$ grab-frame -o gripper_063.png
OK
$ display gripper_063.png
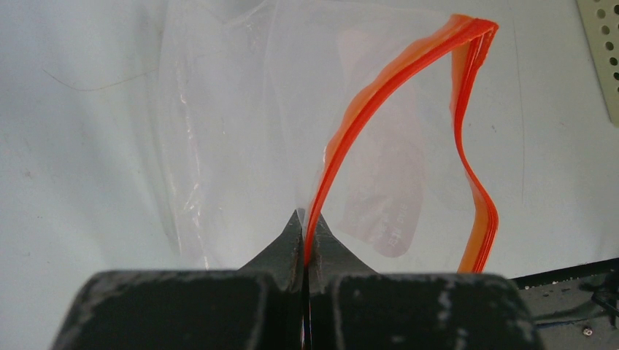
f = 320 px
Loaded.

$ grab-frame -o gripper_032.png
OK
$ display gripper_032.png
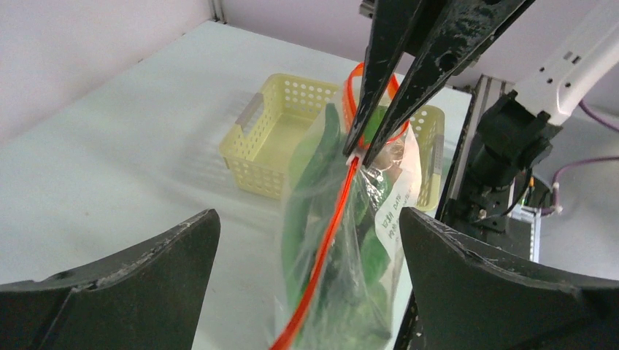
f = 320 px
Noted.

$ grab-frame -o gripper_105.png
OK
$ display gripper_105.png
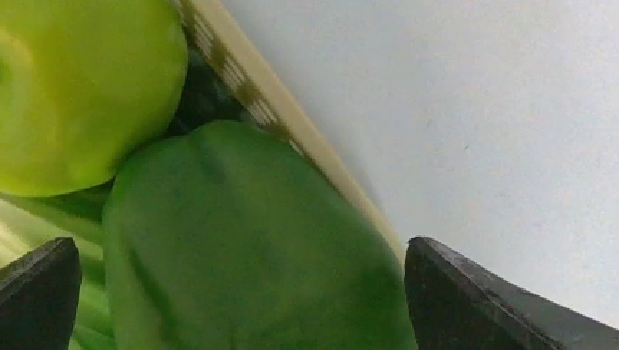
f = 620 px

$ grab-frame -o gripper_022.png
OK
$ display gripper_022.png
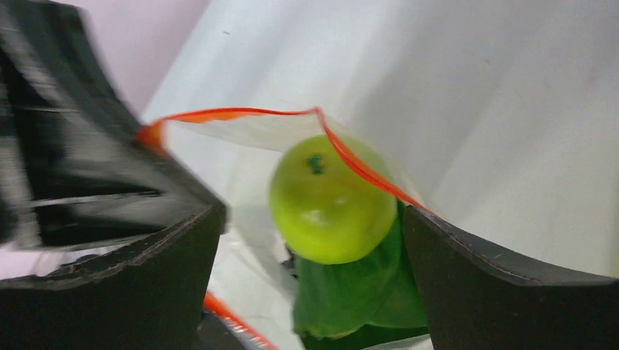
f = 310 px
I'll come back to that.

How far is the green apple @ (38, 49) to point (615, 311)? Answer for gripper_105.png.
25.0 cm

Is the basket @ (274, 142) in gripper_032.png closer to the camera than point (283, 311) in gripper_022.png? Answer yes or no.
no

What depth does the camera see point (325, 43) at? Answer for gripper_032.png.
82.5 cm

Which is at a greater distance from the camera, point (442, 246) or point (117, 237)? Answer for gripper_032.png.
point (117, 237)

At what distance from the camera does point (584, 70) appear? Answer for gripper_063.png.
30.5 cm

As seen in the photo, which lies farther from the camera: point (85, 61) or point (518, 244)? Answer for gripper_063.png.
point (518, 244)

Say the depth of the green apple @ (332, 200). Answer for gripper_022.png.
17.3 cm

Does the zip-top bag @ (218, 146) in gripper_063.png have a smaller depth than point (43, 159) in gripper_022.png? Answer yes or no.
no

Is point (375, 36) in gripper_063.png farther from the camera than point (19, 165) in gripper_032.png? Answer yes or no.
no

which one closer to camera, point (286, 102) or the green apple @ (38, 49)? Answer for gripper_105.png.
the green apple @ (38, 49)

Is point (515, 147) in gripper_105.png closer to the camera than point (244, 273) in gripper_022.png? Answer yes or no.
yes

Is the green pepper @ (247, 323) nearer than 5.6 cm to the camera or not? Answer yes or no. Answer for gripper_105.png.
no

